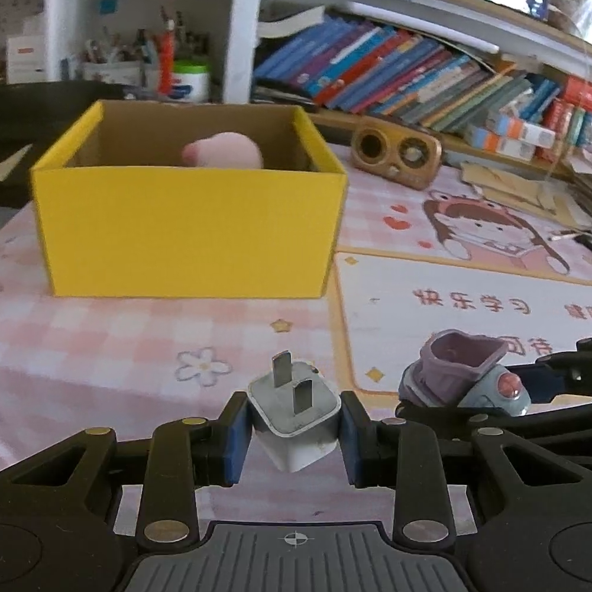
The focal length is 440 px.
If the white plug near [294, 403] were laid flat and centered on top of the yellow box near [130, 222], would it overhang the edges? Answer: No.
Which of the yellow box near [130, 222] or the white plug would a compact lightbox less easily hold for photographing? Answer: The yellow box.
